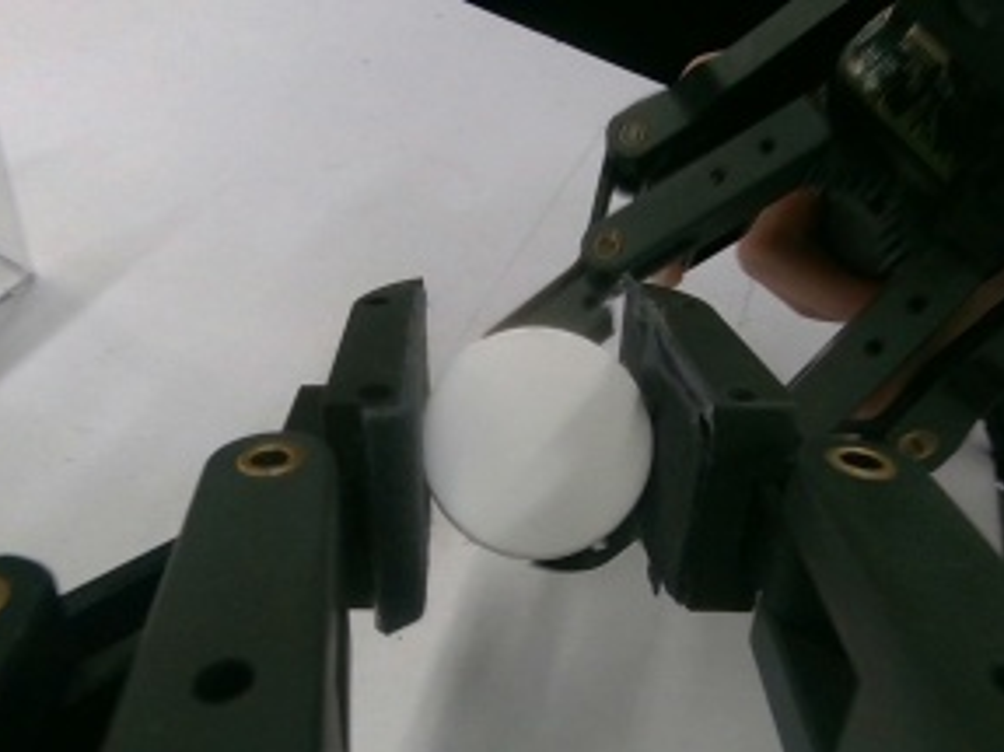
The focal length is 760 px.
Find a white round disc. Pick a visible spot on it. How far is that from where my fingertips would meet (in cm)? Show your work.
Where the fingertips would meet: pixel (505, 386), depth ≈ 10.8 cm
White round disc: pixel (536, 414), depth ≈ 9.9 cm
Ahead = object depth - fingertip depth = 9.9 - 10.8 = -0.9 cm
Right of the fingertips ≈ 0.4 cm
Down from the fingertips ≈ 0.4 cm
Total distance = sqrt(ahead^2 + right^2 + down^2) = sqrt((-0.9)^2 + 0.4^2 + 0.4^2) = 1.1 cm
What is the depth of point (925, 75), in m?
0.133
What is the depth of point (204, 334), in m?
0.242
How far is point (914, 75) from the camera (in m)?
0.133
